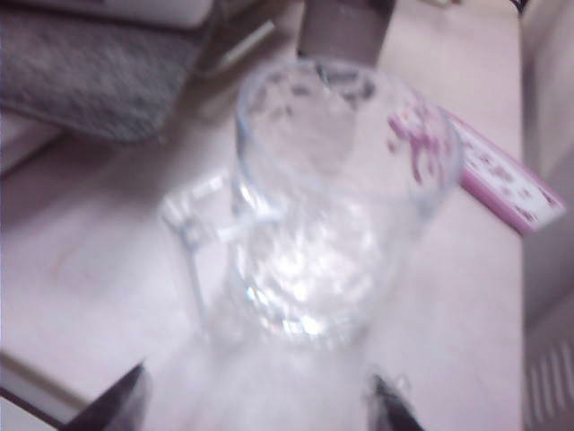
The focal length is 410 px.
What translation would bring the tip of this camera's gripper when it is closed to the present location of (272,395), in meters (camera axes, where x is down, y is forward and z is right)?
(0.035, 0.072, 0.000)

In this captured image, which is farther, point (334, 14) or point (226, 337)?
point (334, 14)

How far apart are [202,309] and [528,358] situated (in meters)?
0.35

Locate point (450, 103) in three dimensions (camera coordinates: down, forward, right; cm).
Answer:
(-10.4, 37.5, 14.3)

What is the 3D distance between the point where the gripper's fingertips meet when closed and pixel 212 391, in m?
0.08

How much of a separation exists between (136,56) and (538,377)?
402 mm

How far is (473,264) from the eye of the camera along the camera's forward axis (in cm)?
23.8

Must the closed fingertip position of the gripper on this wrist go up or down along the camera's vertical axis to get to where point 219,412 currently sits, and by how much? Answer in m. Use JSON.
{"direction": "down", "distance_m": 0.038}

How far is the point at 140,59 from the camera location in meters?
0.19

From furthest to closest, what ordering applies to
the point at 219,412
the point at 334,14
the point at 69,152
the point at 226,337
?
the point at 334,14 > the point at 69,152 > the point at 226,337 > the point at 219,412

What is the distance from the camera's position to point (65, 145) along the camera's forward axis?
9.48 inches

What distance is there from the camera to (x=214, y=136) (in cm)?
27.5

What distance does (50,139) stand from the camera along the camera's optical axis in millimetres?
241

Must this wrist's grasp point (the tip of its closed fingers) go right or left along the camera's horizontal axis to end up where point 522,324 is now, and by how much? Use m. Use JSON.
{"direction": "right", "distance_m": 0.129}

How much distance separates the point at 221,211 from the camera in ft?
0.75

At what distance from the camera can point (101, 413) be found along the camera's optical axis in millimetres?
78

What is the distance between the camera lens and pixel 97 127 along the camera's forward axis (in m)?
0.17

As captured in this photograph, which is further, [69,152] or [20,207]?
[69,152]

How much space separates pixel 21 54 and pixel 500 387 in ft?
0.84

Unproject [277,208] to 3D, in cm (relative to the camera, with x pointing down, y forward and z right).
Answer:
(-0.3, 12.7, -0.5)

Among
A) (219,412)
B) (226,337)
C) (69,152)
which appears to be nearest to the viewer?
(219,412)

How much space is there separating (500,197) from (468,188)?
0.069 ft

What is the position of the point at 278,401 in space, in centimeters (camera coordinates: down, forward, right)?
(7.5, 16.5, -0.7)

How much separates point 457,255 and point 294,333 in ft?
0.38

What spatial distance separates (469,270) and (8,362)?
22.7 centimetres

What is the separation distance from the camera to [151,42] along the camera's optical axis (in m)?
0.20

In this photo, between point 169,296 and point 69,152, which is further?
point 69,152
